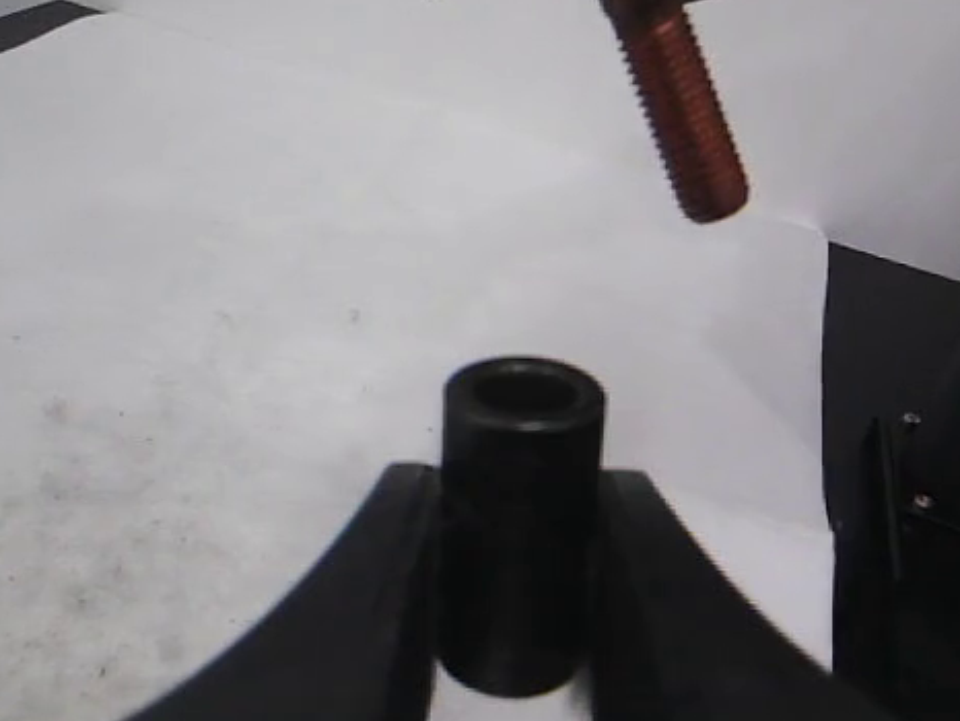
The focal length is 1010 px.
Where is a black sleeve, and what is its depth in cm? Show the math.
Location: (522, 503)
Edge pixels: (512, 697), (526, 358)
Apparent size = √((526 − 512)² + (697 − 358)²) = 339 px
Actual size ≈ 3.7 cm
Distance from the camera = focal length × actual size ÷ apparent size = 1010 × 3.7 ÷ 339 = 11.0 cm
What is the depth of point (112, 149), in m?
0.638
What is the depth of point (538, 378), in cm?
11.5
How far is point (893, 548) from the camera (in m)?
0.443
